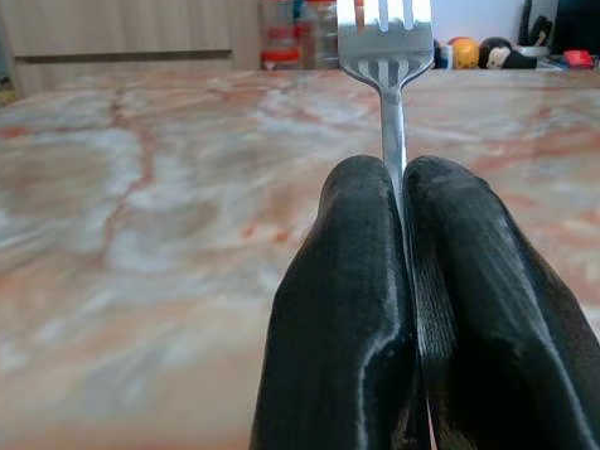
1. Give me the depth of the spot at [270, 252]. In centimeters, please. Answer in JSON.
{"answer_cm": 32.5}
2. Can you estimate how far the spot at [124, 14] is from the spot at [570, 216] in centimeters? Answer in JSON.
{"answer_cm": 113.5}
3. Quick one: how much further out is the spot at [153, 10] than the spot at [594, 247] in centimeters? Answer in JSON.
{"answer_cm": 84.7}
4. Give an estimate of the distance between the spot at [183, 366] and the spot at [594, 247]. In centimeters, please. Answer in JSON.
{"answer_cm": 25.6}
